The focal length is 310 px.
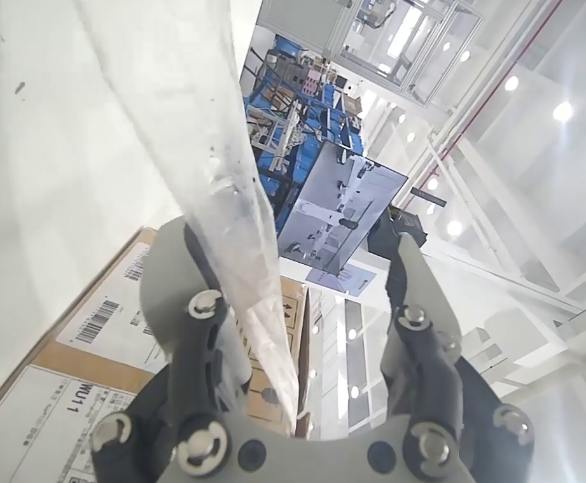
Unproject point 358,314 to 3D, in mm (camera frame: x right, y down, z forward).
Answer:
(1234, 1368, 5670)

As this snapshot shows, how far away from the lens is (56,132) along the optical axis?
132mm

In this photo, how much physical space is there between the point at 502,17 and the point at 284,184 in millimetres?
4611

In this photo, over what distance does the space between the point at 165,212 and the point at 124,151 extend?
0.139 metres

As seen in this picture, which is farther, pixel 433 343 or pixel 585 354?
pixel 585 354

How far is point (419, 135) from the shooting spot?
226.70 inches

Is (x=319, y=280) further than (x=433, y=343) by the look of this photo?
Yes

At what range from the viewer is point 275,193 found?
3113mm

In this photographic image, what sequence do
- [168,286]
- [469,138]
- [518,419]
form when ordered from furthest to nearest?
[469,138] → [168,286] → [518,419]

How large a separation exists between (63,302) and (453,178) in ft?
19.587

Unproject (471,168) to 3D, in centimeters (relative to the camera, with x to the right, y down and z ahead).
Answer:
(311.5, -128.5, 504.3)

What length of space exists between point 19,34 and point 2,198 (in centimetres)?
5.9

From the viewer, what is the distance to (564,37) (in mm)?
3692

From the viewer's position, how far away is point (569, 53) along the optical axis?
3.645 m

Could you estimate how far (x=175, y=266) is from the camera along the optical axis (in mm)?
97

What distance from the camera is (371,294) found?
4.392m

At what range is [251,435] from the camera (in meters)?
0.063

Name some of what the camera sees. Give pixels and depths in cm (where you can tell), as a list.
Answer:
- clear tape strip (217, 166)
- larger label (38, 459): 14.3 cm
- barcode label (102, 317): 20.6 cm
- handling symbols (287, 307)
